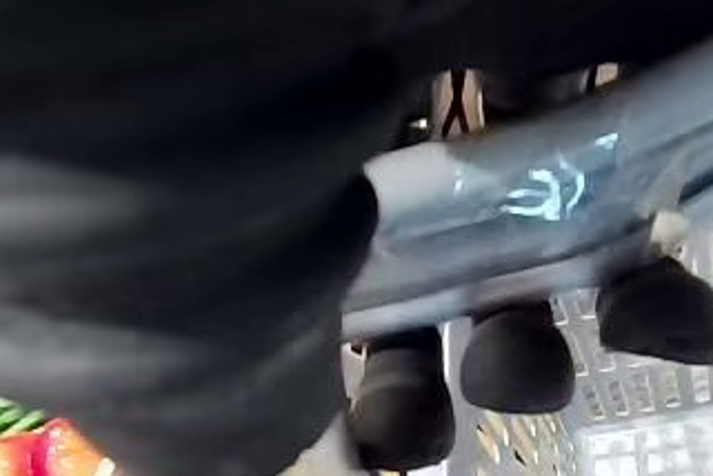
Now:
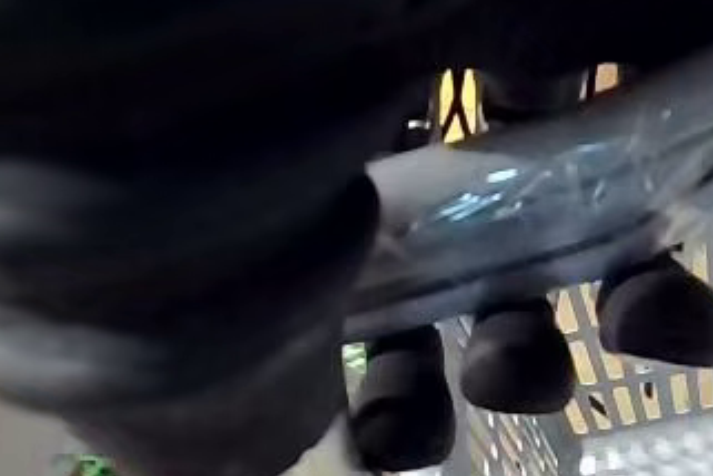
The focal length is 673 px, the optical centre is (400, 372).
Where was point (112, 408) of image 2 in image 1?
on the gripper
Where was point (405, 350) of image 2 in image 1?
on the gripper
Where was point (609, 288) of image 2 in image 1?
on the gripper
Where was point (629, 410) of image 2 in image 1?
hidden
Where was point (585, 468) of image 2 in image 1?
hidden
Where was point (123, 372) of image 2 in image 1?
on the gripper
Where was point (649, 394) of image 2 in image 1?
hidden
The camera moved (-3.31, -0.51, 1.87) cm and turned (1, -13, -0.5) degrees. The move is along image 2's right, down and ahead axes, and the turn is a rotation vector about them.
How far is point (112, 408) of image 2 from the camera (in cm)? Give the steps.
Same point in image 1: it moves with the camera, so can't triangulate
Estimated depth ≈ 6.0 cm
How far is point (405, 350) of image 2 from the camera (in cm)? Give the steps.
Same point in image 1: it moves with the camera, so can't triangulate
Estimated depth ≈ 12.2 cm
